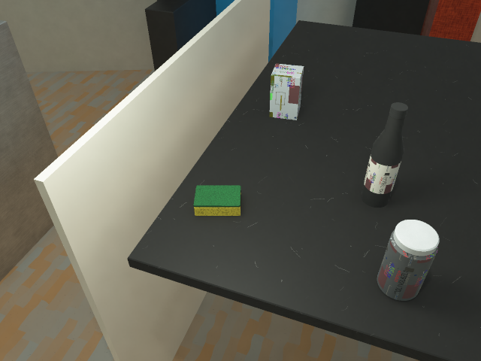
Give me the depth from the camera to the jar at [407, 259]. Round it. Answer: About 66 cm.
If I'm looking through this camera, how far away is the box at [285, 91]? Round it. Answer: About 111 cm.
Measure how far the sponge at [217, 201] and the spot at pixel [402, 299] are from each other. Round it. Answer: About 39 cm.
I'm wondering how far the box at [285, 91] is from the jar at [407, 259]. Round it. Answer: About 59 cm.
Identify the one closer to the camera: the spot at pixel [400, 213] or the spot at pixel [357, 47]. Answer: The spot at pixel [400, 213].
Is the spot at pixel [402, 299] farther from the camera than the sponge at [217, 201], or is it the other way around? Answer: The sponge at [217, 201].
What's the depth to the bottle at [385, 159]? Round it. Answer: About 82 cm.
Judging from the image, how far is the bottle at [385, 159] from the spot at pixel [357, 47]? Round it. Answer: About 83 cm.
